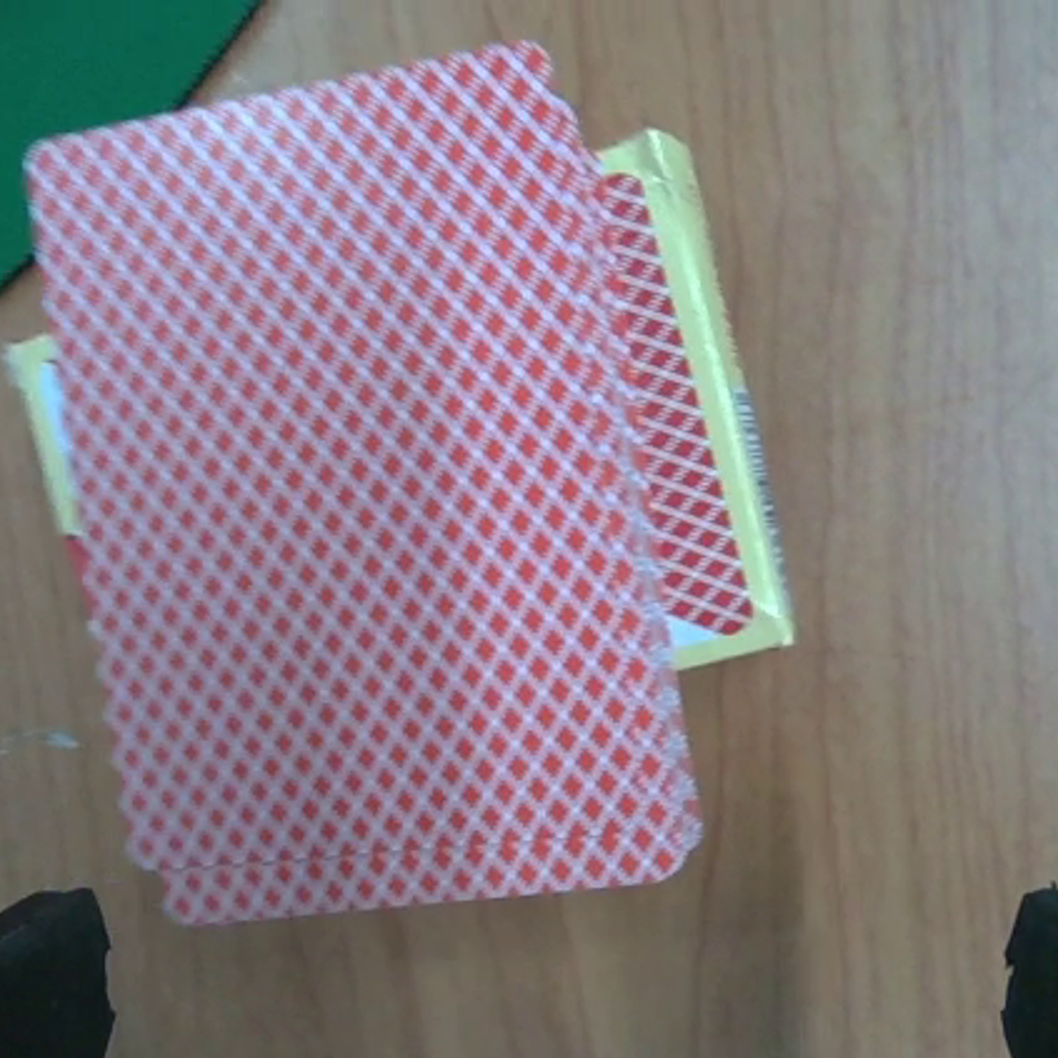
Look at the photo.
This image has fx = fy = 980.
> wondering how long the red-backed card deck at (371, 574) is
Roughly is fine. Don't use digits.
nine centimetres
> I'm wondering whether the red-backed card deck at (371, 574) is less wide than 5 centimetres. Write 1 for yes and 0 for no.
0
